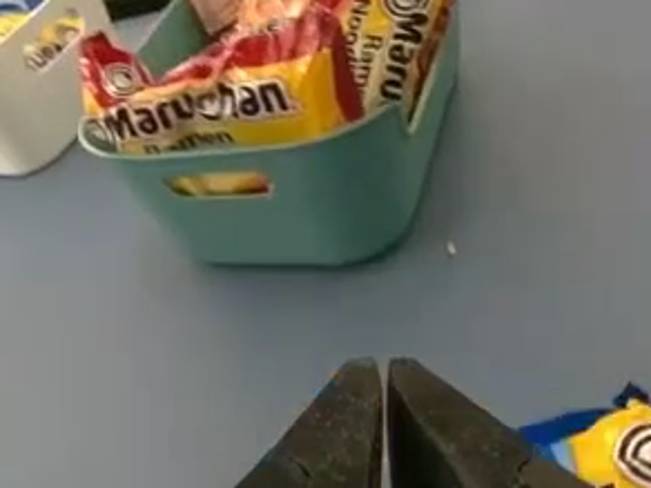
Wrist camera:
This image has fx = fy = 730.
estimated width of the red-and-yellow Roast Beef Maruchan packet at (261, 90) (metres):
0.036
